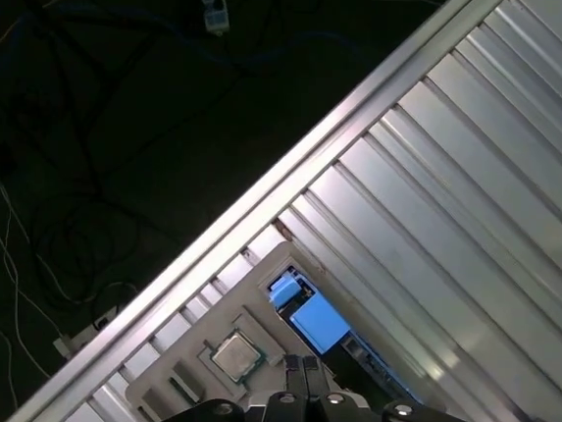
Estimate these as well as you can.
- Locate the grey tray and estimate the distance from the camera (m). Write 'None' for anything that's not in the picture.
- (249, 297), 0.35 meters
- Is the surface at (94, 79) more distant from the camera than 0.8 meters? Answer yes or no.
- yes
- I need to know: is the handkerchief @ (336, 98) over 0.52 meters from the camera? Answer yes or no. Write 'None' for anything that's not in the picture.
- None
